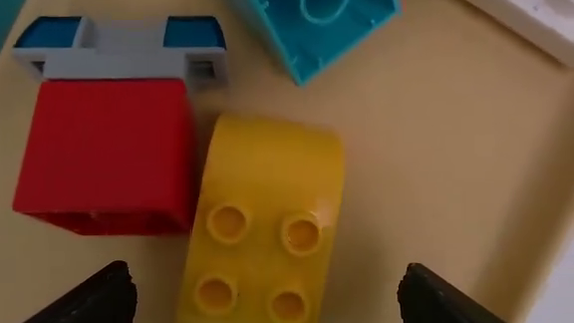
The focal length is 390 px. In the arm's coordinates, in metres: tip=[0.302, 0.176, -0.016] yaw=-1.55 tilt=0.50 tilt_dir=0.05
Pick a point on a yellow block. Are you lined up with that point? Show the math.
Yellow block: at (260, 238)
Going straight down, the gripper lands at: (265, 284)
Offset right in the picture ≈ -0.002 m
Offset up in the picture ≈ 0.013 m
Picture right, in the arm's axes = (cos(yaw), sin(yaw)) = (cos(-1.55), sin(-1.55)) = (0.021, -1.000)
Picture up, in the arm's axes = (-sin(yaw), cos(yaw)) = (1.000, 0.021)
Move = offset right × picture right + offset up × picture up = -0.002 × (0.021, -1.000) + 0.013 × (1.000, 0.021) = (0.013, 0.002) m
Target = tip + move = (0.302, 0.176) + (0.013, 0.002) = (0.315, 0.178) m
Distance to move = √(0.013² + 0.002²) = 0.013 m
Lined up (within 0.02 m)? 0.013 < 0.02, so yes
